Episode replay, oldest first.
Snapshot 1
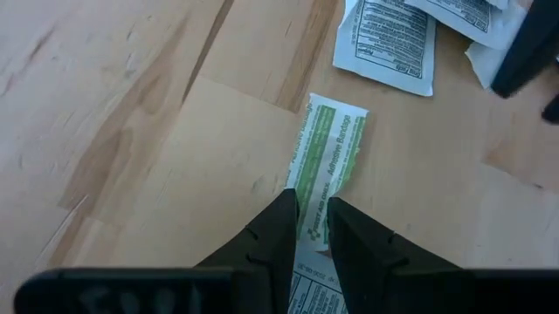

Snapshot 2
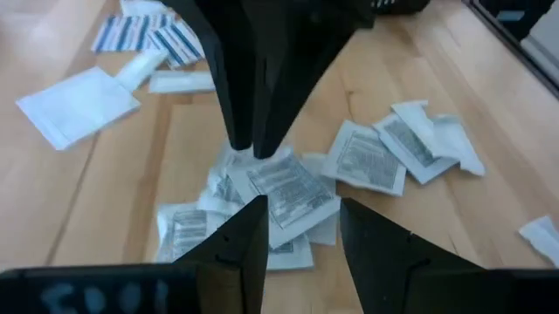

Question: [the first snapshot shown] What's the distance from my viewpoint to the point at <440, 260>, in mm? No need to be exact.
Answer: approx. 62 millimetres

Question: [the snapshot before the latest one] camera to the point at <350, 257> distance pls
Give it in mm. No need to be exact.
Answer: approx. 80 millimetres

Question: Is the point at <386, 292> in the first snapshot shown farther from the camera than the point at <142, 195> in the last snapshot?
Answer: no

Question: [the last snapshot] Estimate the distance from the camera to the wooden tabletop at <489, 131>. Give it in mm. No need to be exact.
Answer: approx. 208 millimetres

